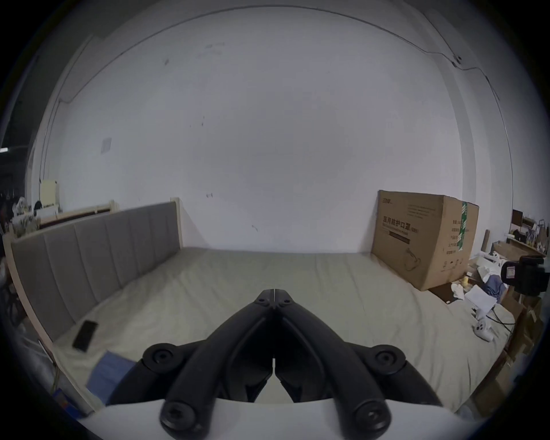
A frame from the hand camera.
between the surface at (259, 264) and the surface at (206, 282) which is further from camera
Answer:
The surface at (259, 264).
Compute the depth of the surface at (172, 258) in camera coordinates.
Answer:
Somewhere near 90.8 cm.
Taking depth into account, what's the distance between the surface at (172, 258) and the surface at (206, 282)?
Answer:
Straight line: 40.9 cm.
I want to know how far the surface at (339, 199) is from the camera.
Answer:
Approximately 109.3 cm.
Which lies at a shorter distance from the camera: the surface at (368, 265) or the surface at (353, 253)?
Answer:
Should be the surface at (368, 265).
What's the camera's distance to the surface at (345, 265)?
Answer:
It's roughly 91.2 cm from the lens.
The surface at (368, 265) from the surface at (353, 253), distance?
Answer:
It's about 20.0 cm.
